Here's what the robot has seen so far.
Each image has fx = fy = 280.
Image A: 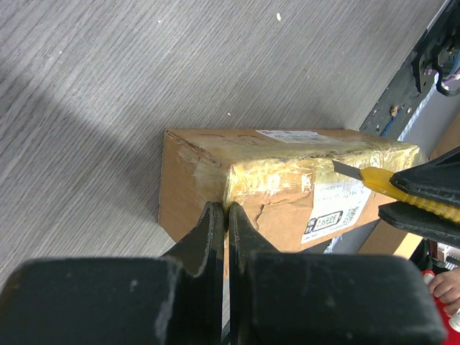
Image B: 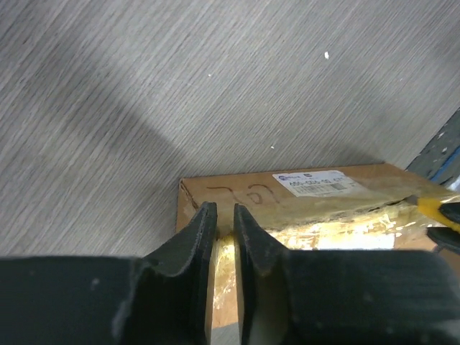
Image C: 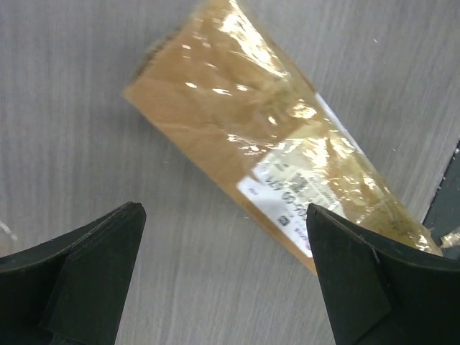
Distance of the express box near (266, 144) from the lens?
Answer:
Roughly 16.6cm
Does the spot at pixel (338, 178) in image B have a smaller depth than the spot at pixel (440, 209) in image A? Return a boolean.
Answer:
False
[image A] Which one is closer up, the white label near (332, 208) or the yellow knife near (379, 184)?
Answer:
The yellow knife
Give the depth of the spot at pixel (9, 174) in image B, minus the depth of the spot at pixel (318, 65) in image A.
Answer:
-10.0cm
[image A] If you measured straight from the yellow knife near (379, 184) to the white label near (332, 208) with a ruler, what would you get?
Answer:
Roughly 5.4cm
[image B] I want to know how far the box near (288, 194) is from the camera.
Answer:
Roughly 20.0cm
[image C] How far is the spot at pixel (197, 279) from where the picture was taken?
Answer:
Roughly 26.9cm
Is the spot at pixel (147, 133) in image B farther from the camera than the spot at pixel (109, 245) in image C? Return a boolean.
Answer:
True
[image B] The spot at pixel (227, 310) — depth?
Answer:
Roughly 16.7cm
